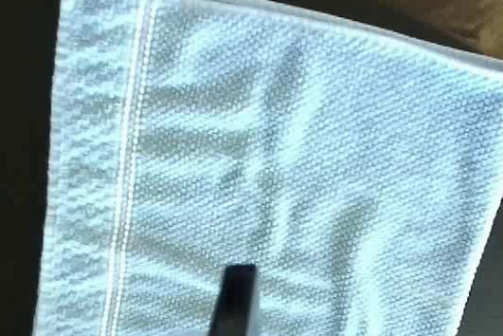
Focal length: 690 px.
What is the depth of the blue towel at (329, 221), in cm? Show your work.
Actual span: about 34.0 cm
Edges: (47, 163), (482, 253)
Span in the image = sqrt((482 - 47)^2 + (253 - 163)^2) = 444 px
Depth = focal length * actual span / span in the image = 690 * 34.0 / 444 = 52.8 cm
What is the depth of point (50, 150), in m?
0.536
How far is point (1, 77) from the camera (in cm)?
52.1
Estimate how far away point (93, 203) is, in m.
0.545
